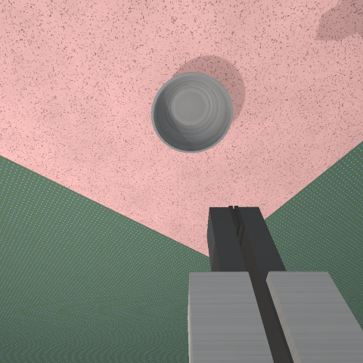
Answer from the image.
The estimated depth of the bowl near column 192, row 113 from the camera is 323 mm.
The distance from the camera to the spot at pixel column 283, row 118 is 334 mm.
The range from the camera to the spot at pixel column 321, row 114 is 332 mm.
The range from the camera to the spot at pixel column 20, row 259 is 1939 mm.
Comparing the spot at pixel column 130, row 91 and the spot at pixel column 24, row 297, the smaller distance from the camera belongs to the spot at pixel column 130, row 91.
